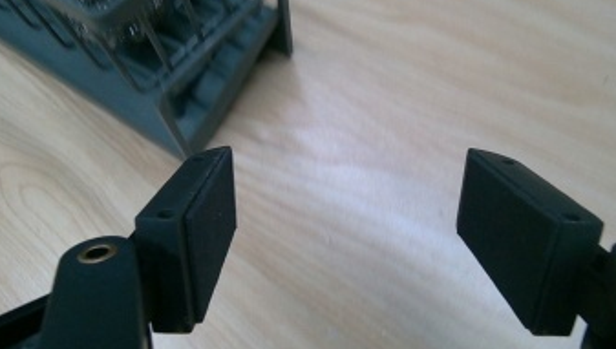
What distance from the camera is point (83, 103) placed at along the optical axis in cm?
24.1

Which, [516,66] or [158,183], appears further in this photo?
[516,66]

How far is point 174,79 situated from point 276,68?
7.6 cm

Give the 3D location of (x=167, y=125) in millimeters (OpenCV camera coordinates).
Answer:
(-66, -23, 187)

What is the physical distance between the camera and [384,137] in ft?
0.721

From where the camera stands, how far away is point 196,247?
0.076 m

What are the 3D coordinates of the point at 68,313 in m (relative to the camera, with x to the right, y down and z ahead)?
(-0.033, 0.019, 0.056)

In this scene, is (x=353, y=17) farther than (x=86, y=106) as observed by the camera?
Yes

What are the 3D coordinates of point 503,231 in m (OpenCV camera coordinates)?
(0.043, 0.012, 0.086)

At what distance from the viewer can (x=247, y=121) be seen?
0.753 ft

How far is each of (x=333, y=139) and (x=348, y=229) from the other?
5.2cm

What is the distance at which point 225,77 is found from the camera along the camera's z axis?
0.208 meters

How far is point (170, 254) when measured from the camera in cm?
7.2

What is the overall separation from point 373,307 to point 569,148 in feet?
0.453

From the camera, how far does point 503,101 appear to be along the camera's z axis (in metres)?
0.226

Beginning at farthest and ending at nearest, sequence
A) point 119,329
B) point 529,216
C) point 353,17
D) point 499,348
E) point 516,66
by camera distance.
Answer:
point 353,17, point 516,66, point 499,348, point 529,216, point 119,329

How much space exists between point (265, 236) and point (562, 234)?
14.7 centimetres

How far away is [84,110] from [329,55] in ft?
0.500

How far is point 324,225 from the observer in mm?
200

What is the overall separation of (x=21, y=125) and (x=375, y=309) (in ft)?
0.746

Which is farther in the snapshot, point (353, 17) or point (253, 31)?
point (353, 17)

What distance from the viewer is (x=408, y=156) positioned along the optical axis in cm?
21.4

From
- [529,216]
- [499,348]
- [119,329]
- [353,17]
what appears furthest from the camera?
[353,17]
